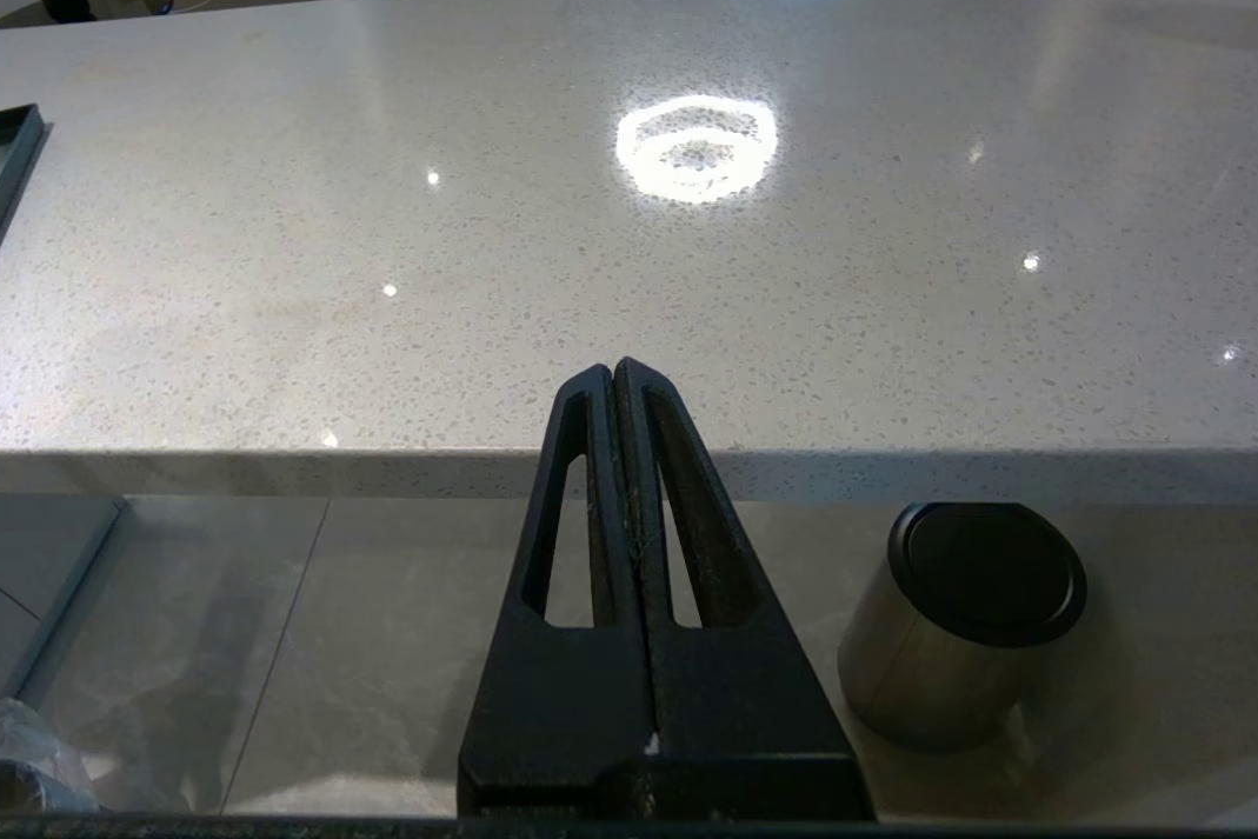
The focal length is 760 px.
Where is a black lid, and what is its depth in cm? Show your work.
Location: (987, 570)
Opposite edges: (893, 575), (1084, 575)
Size in pixels = 1084 - 893 = 191 px
Real size ≈ 20.1 cm
Depth = focal length * real size / size in pixels = 760 * 20.1 / 191 = 80.0 cm
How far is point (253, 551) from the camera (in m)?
1.299
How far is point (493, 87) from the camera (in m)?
0.581
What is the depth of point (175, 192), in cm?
53.0
